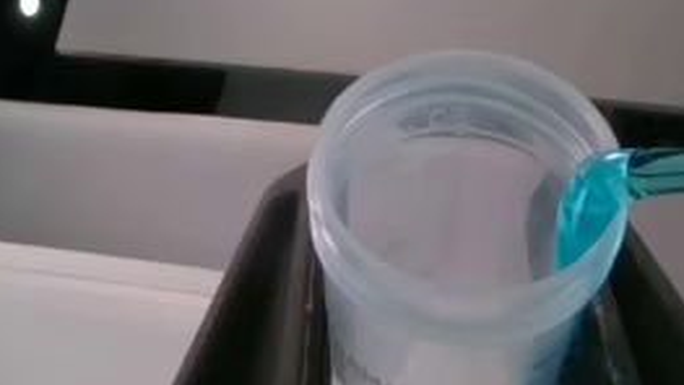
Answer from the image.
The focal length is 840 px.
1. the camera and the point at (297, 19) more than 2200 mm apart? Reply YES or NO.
NO
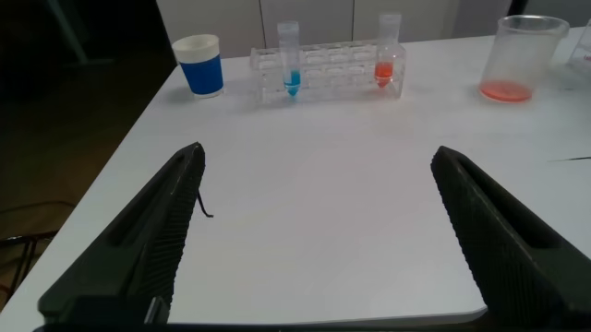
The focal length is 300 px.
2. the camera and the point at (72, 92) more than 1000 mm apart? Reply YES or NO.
YES
